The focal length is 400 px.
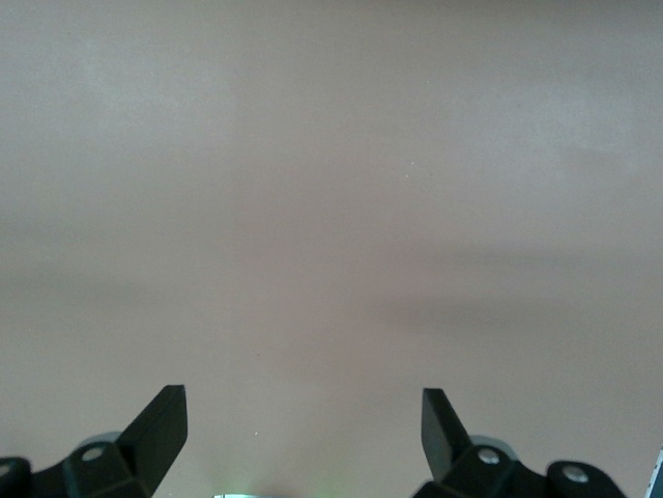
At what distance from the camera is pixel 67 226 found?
1.839 ft

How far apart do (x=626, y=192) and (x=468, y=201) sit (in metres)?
0.23

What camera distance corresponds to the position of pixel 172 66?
20.36 inches

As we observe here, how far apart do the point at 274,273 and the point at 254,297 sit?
47mm

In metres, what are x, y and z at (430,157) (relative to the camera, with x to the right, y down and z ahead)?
(0.133, -0.129, 0.553)

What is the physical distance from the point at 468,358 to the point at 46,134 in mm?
682

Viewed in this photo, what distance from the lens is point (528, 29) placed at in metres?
0.52

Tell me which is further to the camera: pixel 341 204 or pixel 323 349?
pixel 323 349

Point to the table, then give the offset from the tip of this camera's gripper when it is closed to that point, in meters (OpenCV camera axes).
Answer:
[305, 404], offset (-0.035, 0.183, 0.471)

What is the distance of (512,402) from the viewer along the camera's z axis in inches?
25.01

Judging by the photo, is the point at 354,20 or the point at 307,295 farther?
the point at 307,295

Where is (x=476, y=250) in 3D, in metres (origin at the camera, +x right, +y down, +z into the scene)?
(0.207, 0.000, 0.583)

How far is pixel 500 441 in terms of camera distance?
0.66 m

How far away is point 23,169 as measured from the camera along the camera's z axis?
0.54 metres

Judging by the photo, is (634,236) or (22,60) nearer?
(22,60)

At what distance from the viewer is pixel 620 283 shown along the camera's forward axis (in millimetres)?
595

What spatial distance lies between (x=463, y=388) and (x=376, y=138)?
1.334ft

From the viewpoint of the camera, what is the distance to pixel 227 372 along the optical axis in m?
0.62
